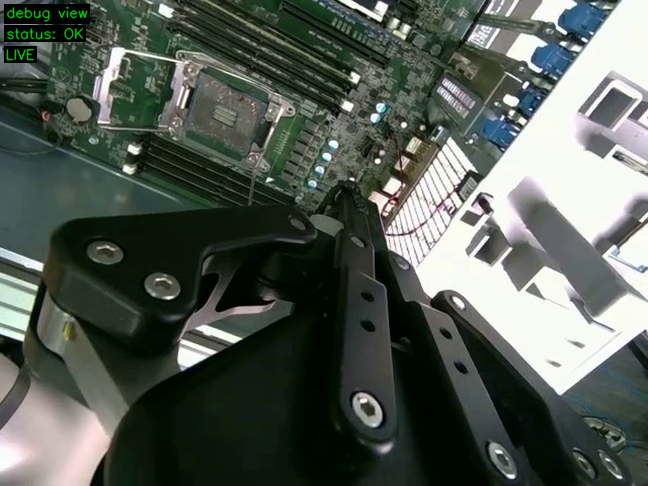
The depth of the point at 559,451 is 8.0 centimetres.
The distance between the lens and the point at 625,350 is 160.2 centimetres.
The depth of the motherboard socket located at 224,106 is 33.3 centimetres.
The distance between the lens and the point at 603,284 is 28.6 centimetres.
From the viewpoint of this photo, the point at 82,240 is 7.7 centimetres away.
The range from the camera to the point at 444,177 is 27.4 centimetres.
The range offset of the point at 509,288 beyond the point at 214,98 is 11.8 centimetres.
